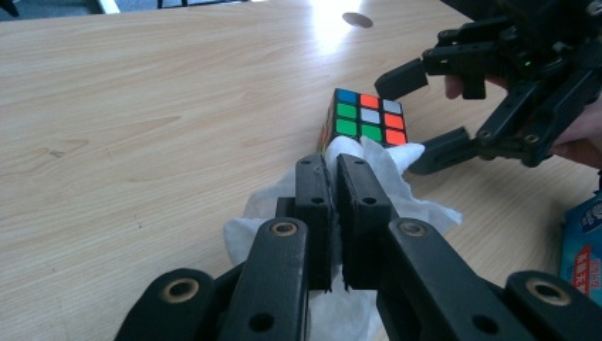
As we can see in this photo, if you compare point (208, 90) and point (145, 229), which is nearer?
point (145, 229)

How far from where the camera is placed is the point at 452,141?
0.18 metres

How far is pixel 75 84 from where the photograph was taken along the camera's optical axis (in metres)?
0.27

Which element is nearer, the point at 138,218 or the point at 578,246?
the point at 138,218

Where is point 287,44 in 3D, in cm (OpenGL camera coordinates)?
(-1.7, 15.9, -38.7)

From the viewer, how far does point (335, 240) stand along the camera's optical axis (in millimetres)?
90

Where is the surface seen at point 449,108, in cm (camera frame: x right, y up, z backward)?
(17.4, 7.3, -36.1)

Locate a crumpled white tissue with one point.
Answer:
(405, 203)

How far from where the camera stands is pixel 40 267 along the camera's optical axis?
0.18m

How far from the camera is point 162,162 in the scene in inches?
9.39

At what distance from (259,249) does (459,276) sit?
0.127ft

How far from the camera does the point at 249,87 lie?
31.7 cm

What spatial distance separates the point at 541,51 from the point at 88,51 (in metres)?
0.38

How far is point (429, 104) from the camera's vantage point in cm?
36.0

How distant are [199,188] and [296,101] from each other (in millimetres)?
140

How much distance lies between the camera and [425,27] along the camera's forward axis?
0.50 meters

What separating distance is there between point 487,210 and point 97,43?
415mm

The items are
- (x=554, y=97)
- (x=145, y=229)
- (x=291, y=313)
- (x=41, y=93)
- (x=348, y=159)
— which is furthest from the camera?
(x=41, y=93)
